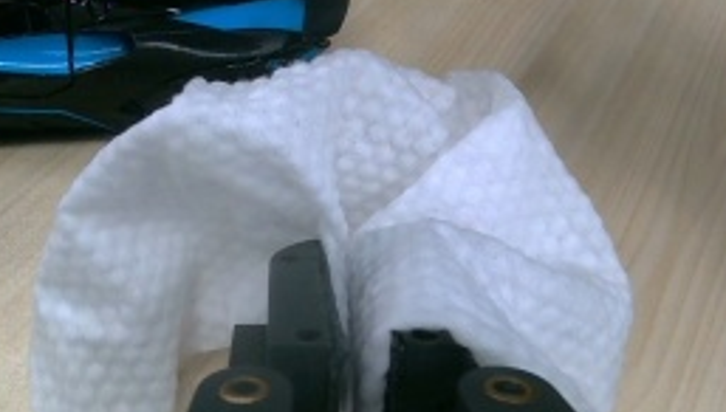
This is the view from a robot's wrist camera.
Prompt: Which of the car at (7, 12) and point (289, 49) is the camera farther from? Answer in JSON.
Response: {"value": "point (289, 49)"}

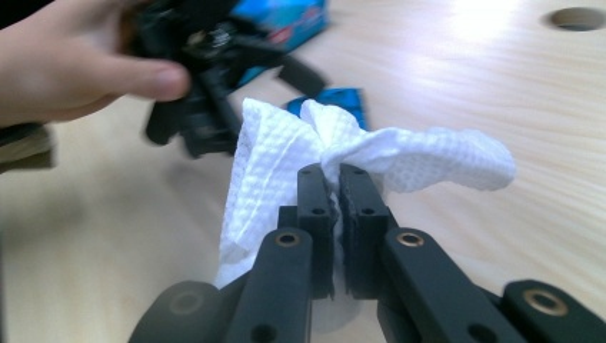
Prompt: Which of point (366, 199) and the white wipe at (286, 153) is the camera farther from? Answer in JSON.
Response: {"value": "white wipe at (286, 153)"}

